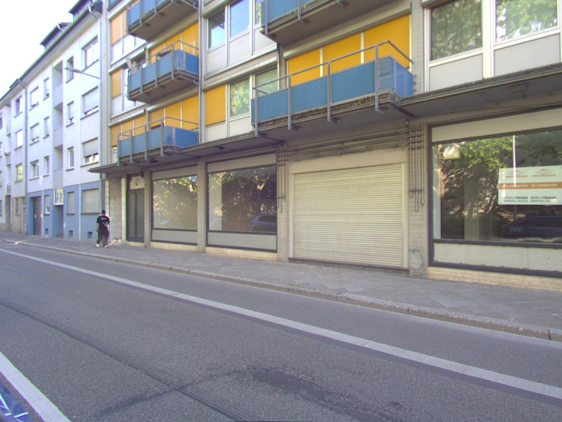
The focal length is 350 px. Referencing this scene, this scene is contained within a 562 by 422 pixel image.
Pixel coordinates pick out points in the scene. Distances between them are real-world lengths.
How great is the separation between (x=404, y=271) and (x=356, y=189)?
229cm

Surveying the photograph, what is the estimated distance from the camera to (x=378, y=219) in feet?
28.6

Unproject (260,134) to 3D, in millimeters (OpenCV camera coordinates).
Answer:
(-568, -2011, 9432)

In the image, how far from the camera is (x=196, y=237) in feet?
44.2

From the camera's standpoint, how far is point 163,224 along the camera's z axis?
52.8ft

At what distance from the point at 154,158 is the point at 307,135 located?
648 cm

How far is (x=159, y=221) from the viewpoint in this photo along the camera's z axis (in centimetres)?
1594

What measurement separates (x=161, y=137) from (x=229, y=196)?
24.1 ft

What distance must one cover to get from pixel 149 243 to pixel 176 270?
628 centimetres

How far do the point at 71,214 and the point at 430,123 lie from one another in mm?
22035

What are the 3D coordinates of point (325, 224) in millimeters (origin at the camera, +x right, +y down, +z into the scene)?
(1213, 374, 9744)

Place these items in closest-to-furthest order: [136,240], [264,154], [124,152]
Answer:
[264,154] → [124,152] → [136,240]

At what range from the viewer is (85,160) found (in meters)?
20.8

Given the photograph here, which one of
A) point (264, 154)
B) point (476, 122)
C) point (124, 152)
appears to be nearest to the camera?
point (476, 122)

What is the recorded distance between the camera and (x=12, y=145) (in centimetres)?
3145

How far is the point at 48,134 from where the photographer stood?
990 inches

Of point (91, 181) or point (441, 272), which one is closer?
point (441, 272)

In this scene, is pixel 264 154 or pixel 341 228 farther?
pixel 264 154

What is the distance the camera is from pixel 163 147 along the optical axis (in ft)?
40.3

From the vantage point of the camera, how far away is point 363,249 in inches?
353

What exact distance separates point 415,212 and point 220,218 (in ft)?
25.2

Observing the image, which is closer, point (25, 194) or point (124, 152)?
point (124, 152)

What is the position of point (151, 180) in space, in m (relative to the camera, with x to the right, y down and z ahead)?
(-5.79, -1.32, 15.54)
